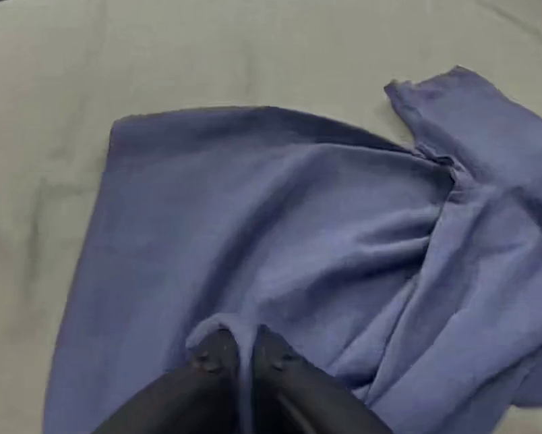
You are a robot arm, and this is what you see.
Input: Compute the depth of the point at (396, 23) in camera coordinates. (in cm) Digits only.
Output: 48.5
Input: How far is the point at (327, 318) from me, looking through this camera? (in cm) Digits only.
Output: 17.8
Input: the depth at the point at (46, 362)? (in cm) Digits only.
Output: 16.7
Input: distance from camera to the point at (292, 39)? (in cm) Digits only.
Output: 42.2
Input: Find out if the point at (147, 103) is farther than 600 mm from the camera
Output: No
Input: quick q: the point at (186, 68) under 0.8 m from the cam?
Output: Yes
